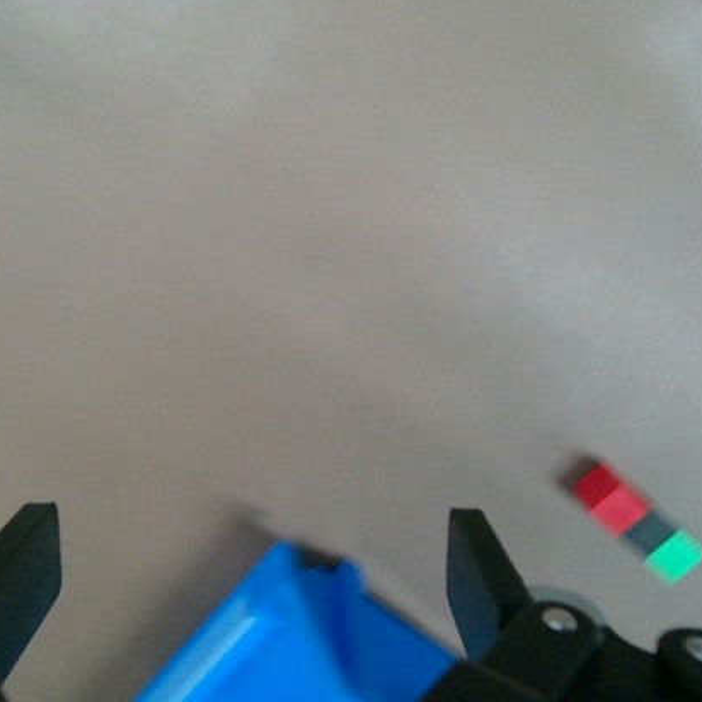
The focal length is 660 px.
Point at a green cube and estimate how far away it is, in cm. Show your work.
Pixel: (678, 556)
Edges: (659, 575), (694, 540)
Size in the image = √((694 − 659)² + (575 − 540)²) = 49 px
Real size ≈ 3.8 cm
Depth = focal length × real size ÷ size in the image = 660 × 3.8 ÷ 49 = 51.2 cm
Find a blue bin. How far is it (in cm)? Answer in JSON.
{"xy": [312, 629], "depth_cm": 43.9}
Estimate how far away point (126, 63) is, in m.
0.45
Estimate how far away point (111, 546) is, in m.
0.55
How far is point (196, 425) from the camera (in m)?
0.52
